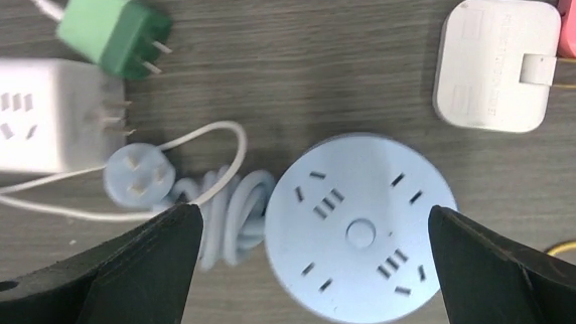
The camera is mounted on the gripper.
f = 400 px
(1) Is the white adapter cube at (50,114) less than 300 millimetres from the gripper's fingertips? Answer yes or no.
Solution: yes
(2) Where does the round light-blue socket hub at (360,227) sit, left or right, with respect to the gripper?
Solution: right
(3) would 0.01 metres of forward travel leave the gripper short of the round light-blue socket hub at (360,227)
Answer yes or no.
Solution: yes
